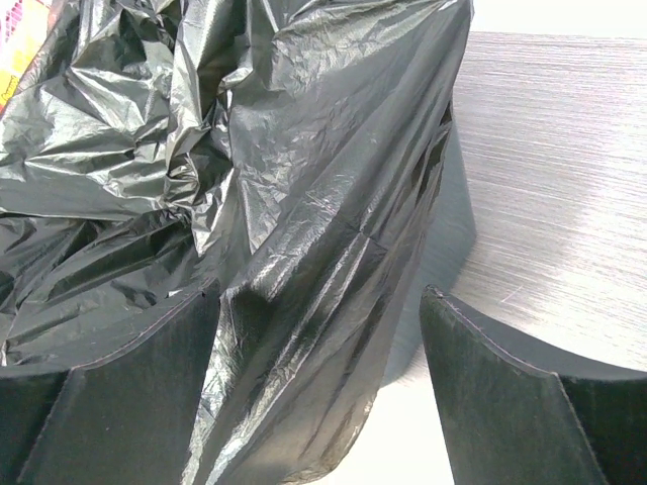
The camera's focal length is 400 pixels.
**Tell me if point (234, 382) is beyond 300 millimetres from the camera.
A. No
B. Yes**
A. No

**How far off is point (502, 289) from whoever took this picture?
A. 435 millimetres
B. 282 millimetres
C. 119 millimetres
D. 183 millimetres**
A. 435 millimetres

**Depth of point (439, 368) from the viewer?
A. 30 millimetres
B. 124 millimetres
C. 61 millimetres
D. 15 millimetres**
B. 124 millimetres

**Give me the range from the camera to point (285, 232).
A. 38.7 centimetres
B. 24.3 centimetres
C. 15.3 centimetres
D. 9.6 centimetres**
C. 15.3 centimetres

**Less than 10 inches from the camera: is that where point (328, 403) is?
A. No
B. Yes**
B. Yes

